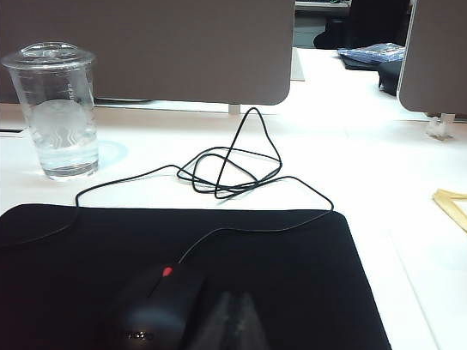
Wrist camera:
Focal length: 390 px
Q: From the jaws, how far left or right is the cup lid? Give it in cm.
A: left 25.0 centimetres
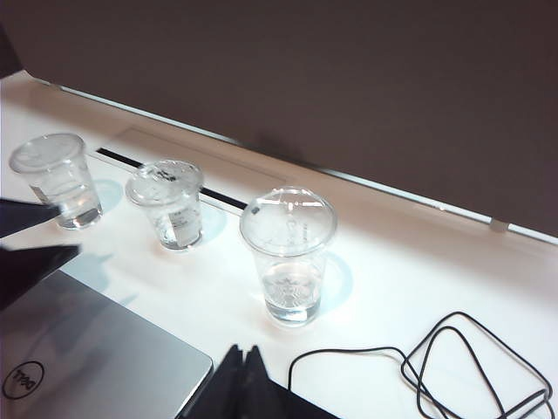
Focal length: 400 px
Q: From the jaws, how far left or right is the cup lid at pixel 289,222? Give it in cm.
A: right 0.9 centimetres
